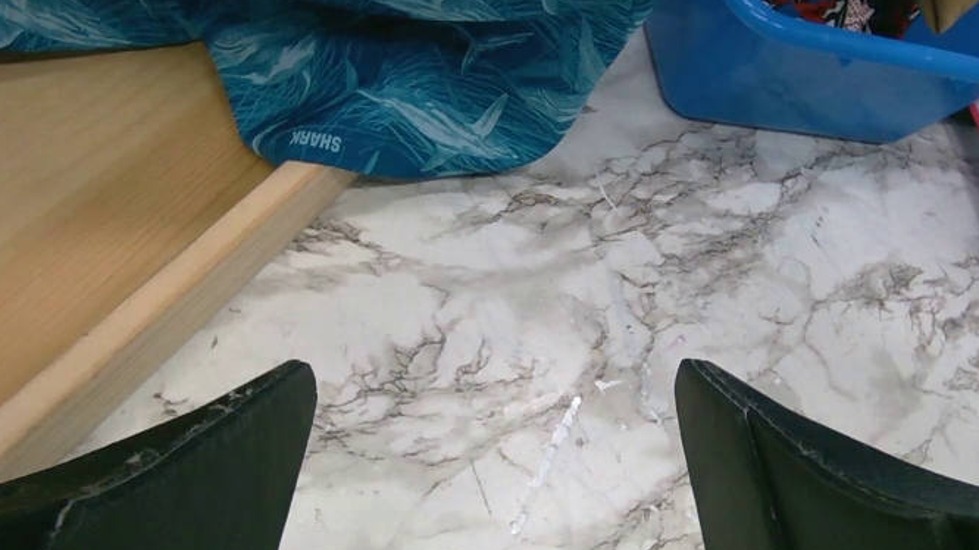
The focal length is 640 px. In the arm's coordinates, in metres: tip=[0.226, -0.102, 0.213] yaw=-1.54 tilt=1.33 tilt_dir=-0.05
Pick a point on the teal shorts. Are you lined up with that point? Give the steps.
Teal shorts: pixel (387, 97)
Where the gripper would land if lowered vertically: (387, 494)
Offset right in the image ~ -0.026 m
Offset up in the image ~ 0.197 m
Image right, in the arm's axes = (cos(yaw), sin(yaw)) = (cos(-1.54), sin(-1.54)) = (0.031, -1.000)
Image up, in the arm's axes = (-sin(yaw), cos(yaw)) = (1.000, 0.031)
Move = offset right * image right + offset up * image up = -0.026 * (0.031, -1.000) + 0.197 * (1.000, 0.031) = (0.196, 0.032) m
Goal = tip + move = (0.226, -0.102) + (0.196, 0.032) = (0.422, -0.070) m
Distance to move = sqrt(0.196**2 + 0.032**2) = 0.199 m
Lined up (within 0.02 m)? 0.199 >= 0.02, so no
